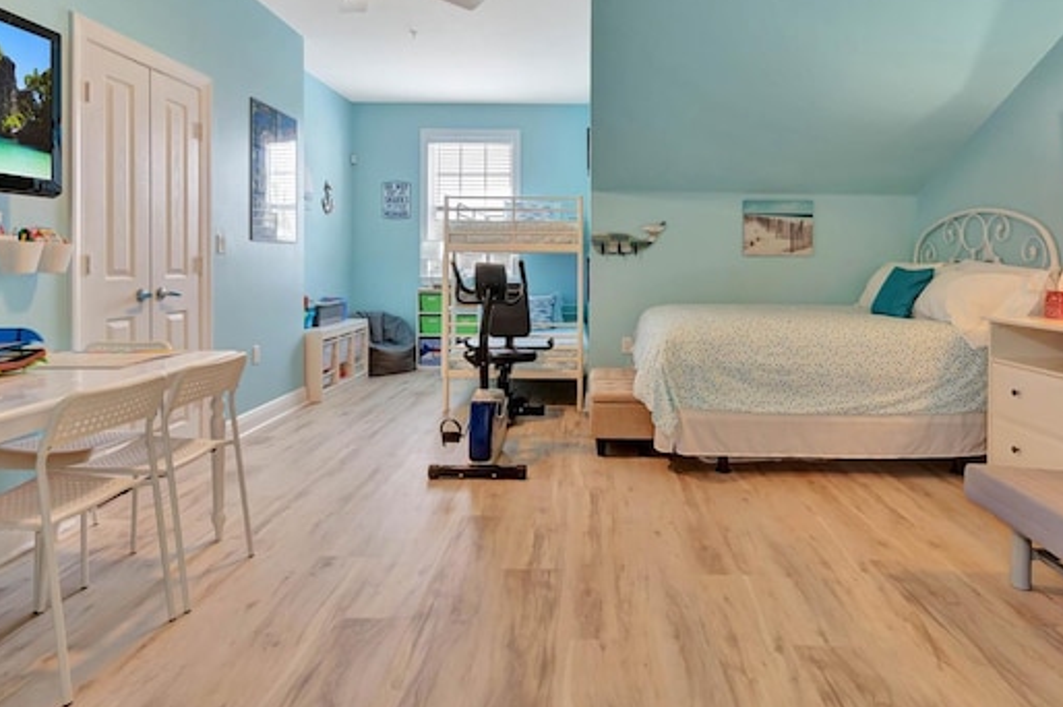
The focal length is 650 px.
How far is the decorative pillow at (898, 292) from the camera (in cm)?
373.6
